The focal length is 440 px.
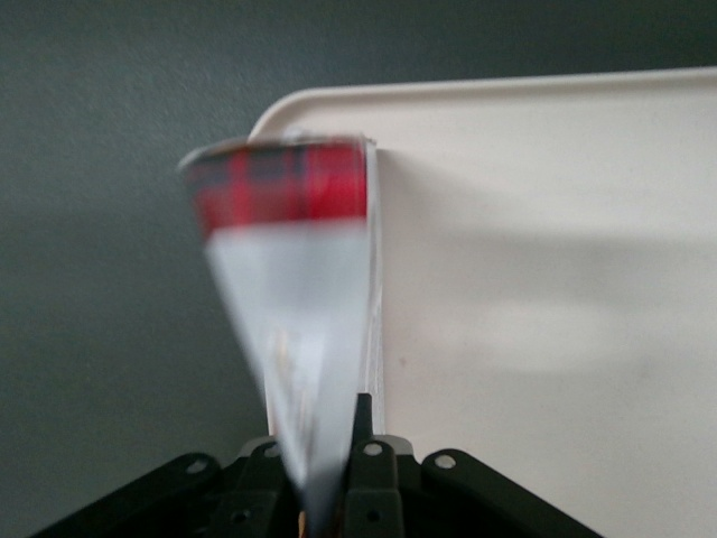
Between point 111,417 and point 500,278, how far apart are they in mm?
224

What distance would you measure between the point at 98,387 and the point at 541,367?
0.238 meters

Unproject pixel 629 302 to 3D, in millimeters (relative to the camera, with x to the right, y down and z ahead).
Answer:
(129, 13, 209)

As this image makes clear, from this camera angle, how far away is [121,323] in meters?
0.230

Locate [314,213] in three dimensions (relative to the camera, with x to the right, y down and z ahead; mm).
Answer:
(-16, -21, 151)

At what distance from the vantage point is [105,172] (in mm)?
215

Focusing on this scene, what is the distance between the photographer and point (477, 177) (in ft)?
0.665

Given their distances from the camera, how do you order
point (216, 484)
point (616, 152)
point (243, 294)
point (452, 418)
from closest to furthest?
point (216, 484)
point (243, 294)
point (616, 152)
point (452, 418)

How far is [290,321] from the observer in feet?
0.449

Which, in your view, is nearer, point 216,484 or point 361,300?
point 216,484

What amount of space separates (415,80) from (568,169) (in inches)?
3.21

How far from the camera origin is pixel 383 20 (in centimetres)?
19.4

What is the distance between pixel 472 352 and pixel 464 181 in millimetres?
85

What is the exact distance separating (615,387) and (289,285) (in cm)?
17.7

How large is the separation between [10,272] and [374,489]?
23.6 centimetres

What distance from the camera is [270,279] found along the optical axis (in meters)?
0.144

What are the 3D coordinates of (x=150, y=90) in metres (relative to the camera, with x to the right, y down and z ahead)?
(-0.101, -0.088, 0.206)

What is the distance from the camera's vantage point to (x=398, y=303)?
21.6 centimetres

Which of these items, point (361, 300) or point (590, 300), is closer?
point (361, 300)

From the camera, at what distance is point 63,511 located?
25.6 cm

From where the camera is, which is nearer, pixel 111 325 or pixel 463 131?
pixel 463 131

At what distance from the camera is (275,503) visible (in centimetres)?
9.0

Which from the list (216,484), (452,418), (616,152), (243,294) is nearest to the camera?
(216,484)
